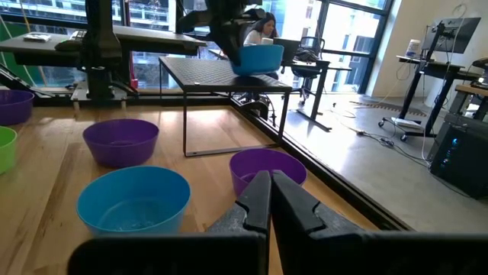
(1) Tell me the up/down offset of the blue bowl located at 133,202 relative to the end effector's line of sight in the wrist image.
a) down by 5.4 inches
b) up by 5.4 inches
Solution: a)
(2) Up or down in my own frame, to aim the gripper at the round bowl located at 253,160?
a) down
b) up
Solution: a)
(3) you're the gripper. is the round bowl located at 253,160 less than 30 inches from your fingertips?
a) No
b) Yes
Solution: b)
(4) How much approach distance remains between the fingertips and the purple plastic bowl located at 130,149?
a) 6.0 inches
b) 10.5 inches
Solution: b)
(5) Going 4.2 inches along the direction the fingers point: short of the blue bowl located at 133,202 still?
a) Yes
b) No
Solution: a)
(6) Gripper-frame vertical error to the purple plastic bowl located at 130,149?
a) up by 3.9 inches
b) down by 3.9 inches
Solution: b)
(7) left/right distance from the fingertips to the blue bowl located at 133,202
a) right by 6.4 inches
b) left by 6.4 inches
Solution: b)
